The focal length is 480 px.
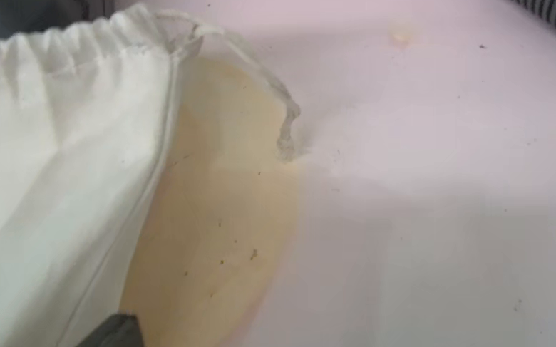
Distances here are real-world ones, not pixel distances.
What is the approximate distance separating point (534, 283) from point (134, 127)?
148 mm

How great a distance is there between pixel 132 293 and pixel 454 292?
12.3 cm

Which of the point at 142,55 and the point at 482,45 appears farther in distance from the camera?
the point at 482,45

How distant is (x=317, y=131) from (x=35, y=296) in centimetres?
12.3

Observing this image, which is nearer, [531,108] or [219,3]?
[531,108]

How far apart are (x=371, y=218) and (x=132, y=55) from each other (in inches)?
4.31

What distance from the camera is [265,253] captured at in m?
0.204

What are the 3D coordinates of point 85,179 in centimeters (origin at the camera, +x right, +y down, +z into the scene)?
(-5.1, 0.0, 14.5)

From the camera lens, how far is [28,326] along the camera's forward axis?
0.467ft

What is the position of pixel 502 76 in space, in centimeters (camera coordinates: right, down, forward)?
(11.0, -4.3, 21.7)

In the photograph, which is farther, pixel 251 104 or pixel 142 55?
pixel 251 104

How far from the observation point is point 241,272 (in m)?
0.203

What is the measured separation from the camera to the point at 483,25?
233 mm

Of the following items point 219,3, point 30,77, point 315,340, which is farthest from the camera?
point 219,3

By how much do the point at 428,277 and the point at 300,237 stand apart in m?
0.052

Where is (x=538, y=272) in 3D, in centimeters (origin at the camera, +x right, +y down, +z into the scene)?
(9.8, 3.5, 17.7)

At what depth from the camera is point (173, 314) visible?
202 millimetres

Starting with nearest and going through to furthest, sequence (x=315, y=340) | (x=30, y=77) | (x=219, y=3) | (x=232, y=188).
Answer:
(x=30, y=77), (x=315, y=340), (x=232, y=188), (x=219, y=3)

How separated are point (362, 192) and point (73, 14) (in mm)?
136

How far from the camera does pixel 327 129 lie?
22.4cm

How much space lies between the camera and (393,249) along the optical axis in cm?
19.3

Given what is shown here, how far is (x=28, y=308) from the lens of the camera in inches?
5.52

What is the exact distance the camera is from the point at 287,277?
0.198m
